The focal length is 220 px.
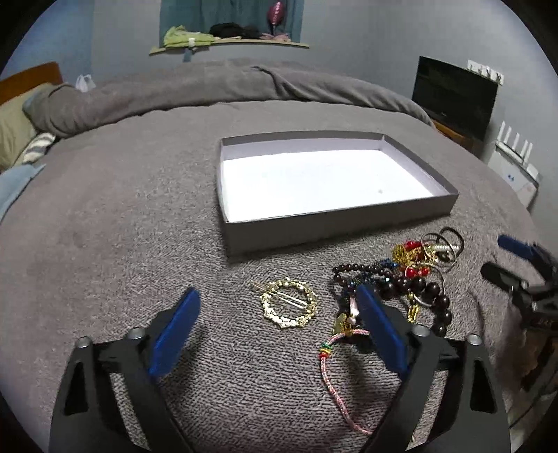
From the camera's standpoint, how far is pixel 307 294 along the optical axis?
5.89 inches

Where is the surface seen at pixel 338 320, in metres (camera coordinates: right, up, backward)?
(0.041, -0.062, -0.134)

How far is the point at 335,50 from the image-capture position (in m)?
1.712

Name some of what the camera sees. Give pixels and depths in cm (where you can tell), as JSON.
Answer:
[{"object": "gold ring clip", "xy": [289, 302]}, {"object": "shallow grey box", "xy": [342, 224], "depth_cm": 18.0}]

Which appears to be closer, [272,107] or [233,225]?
[233,225]

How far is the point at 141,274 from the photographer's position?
0.509ft

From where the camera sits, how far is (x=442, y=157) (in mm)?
402

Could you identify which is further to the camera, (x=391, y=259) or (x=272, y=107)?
(x=272, y=107)

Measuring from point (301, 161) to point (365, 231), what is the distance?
153 millimetres

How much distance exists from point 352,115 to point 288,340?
0.640 meters

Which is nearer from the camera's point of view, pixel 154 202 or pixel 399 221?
pixel 399 221

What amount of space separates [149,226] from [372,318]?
215 millimetres

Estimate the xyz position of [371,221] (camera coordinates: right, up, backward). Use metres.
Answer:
(0.086, 0.008, -0.188)

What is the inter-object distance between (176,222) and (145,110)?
611 millimetres

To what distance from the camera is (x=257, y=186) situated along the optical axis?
25.3 centimetres

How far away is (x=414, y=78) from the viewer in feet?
3.808

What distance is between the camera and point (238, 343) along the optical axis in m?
0.121

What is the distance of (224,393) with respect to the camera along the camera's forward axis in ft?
0.309
